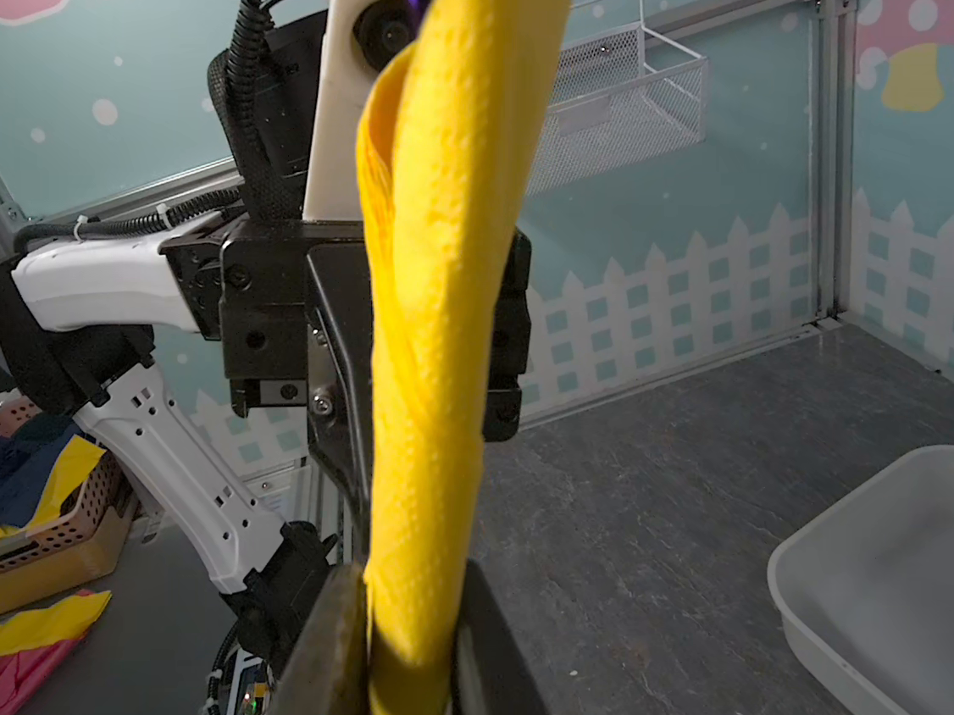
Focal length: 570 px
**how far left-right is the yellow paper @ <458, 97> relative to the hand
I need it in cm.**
0.7 centimeters right

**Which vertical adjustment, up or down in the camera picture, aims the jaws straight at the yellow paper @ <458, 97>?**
up

